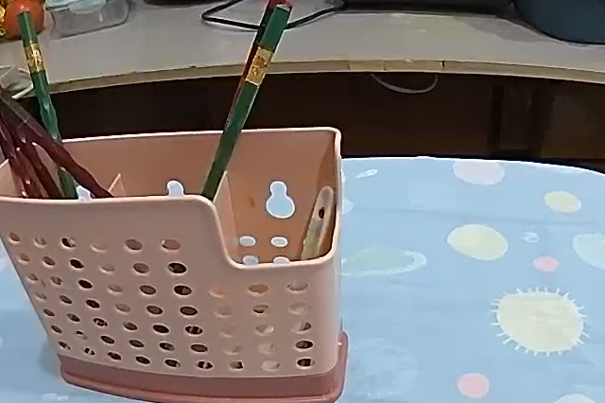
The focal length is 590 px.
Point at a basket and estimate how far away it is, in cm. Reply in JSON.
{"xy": [164, 292], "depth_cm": 29.5}
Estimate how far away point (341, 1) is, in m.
0.84
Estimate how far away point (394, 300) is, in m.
0.40
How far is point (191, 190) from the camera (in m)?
0.33
